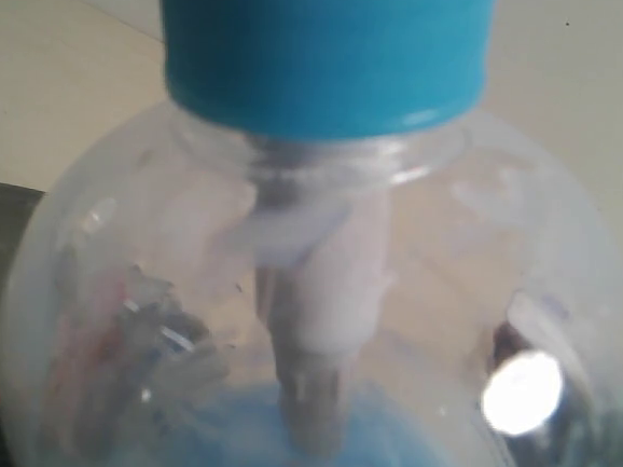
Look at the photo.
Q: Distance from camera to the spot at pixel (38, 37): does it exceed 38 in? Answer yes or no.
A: No
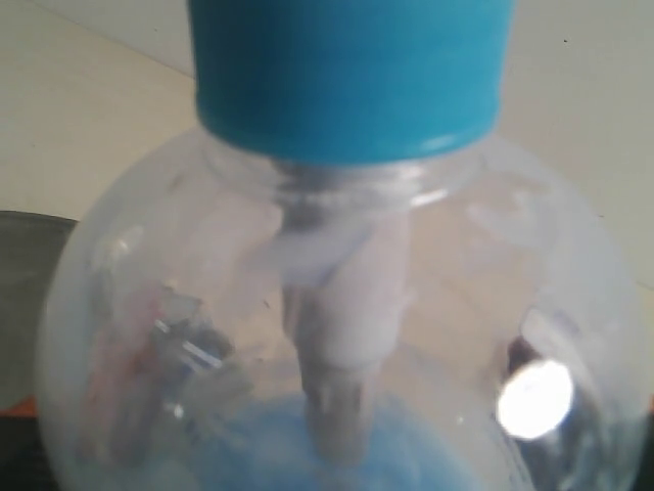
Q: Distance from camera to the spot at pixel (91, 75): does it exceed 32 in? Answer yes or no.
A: No
